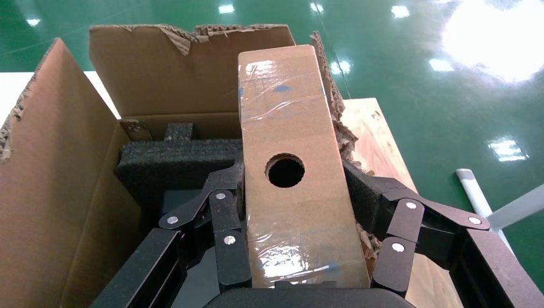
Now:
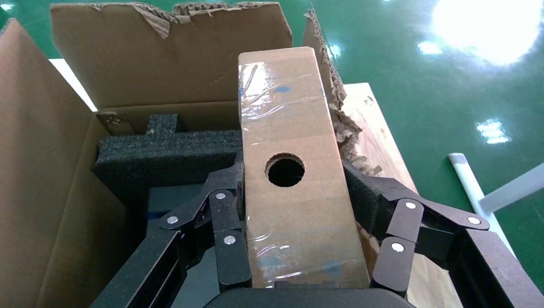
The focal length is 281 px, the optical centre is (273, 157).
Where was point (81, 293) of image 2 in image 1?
[100, 284]
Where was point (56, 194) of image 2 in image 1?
[84, 191]
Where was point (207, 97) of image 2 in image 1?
[220, 108]
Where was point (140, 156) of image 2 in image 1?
[158, 160]
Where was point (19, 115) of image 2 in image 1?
[59, 121]
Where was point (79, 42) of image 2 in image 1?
[111, 58]
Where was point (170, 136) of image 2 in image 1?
[185, 143]
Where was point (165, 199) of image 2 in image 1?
[178, 201]
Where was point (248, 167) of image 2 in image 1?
moved
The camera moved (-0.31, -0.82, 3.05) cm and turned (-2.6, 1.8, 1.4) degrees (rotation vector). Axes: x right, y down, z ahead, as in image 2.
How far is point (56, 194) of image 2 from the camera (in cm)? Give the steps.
Same point in image 1: (84, 191)
Lens distortion: small
Corrected for the turn = (84, 191) rotated by (2.6, -1.8, -1.4) degrees = (73, 184)
Shift in x = 73 − 56 = 17 px
Pixels from centre = 73 − 273 = -200 px
Depth = (focal length × move right − pixels from centre × move ahead) / shift = (281 × (-0.31) − (-200) × 3.05) / 17 = (-87.11 − (-610)) / 17 = 522.89 / 17 = 30.8 cm
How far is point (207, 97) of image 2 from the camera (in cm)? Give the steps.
Same point in image 1: (220, 108)
Lens distortion: small
Corrected for the turn = (220, 108) rotated by (2.6, -1.8, -1.4) degrees = (209, 96)
Shift in x = 209 − 207 = 2 px, too small to triangulate
Depth by eye ≈ 40.2 cm
